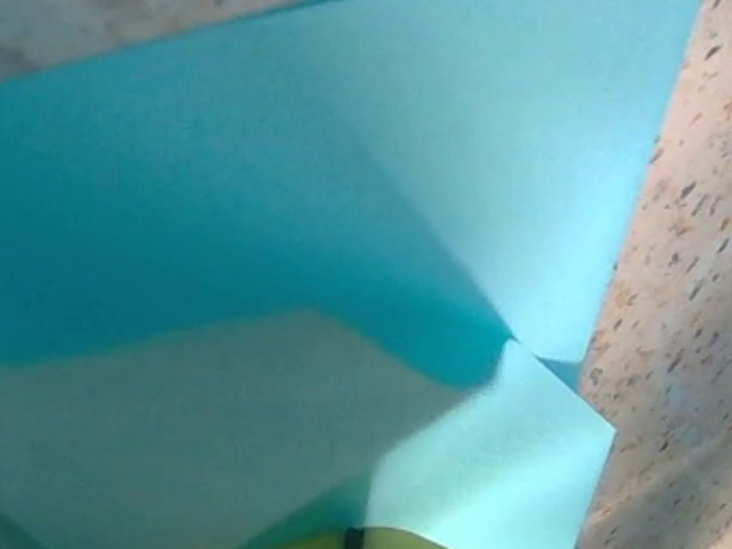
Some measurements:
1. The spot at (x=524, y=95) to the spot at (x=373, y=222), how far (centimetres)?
1.6
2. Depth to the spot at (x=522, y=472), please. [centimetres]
10.7
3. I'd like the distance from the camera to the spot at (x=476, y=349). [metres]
0.084
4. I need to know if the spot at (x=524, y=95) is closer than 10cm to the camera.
Yes
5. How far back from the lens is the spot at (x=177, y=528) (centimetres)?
7.0
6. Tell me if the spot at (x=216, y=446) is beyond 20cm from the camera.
No
